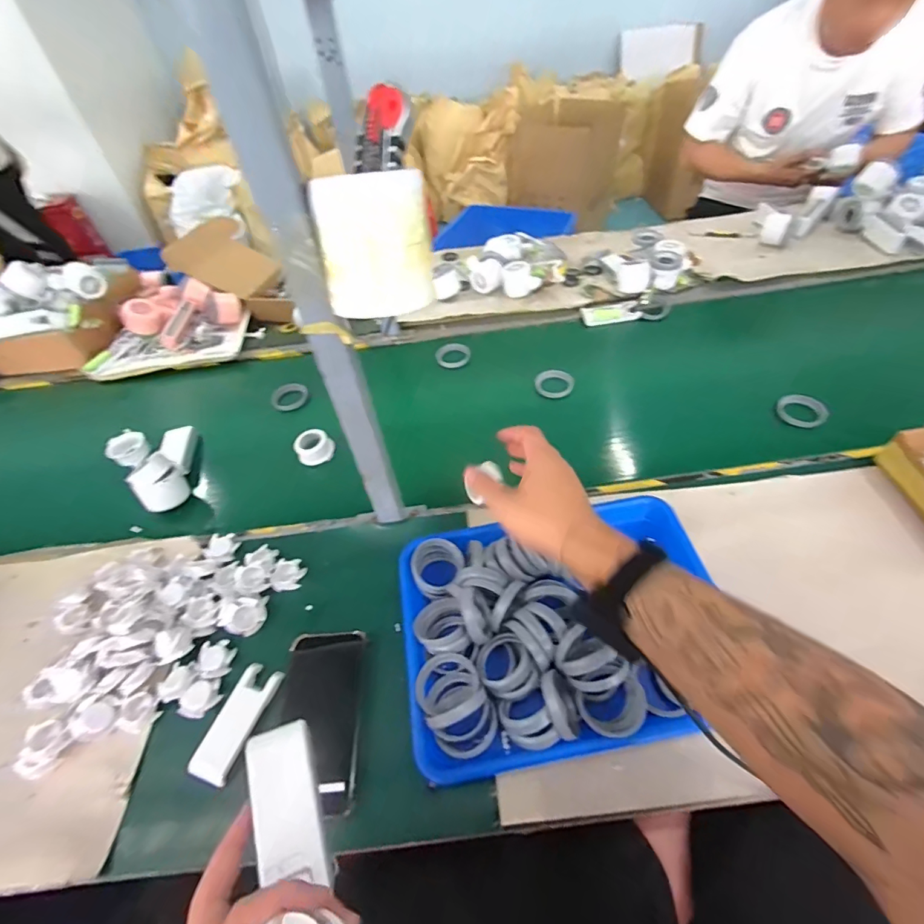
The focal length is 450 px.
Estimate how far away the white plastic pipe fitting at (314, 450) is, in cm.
69.0
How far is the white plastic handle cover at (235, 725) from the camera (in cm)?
45.8
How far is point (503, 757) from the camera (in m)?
0.44
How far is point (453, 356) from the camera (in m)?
0.83
